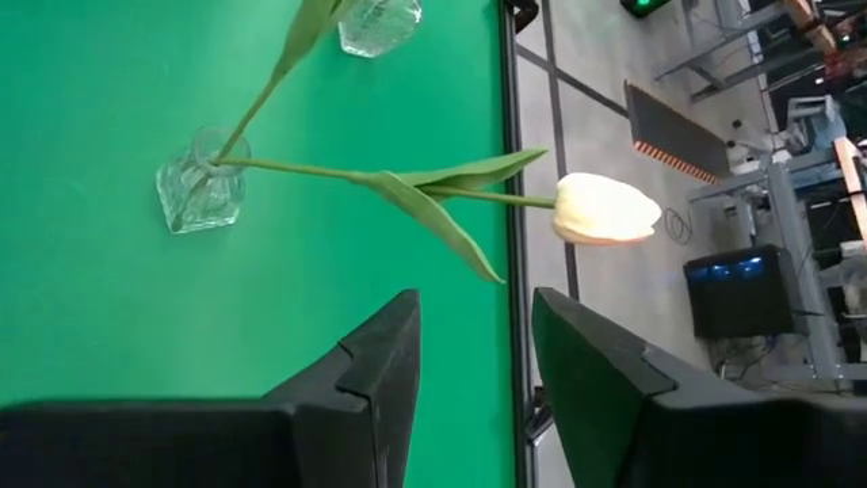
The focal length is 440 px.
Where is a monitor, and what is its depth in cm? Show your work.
Location: (738, 293)
Opposite edges: (735, 250), (751, 336)
Size in the image = sqrt((751 - 735)^2 + (336 - 250)^2) = 87 px
Physical size: about 45.9 cm
Distance = focal length * physical size / size in the image = 440 * 45.9 / 87 = 232.1 cm
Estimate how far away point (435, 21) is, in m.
0.628
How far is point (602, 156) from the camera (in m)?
2.329
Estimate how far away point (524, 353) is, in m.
0.547
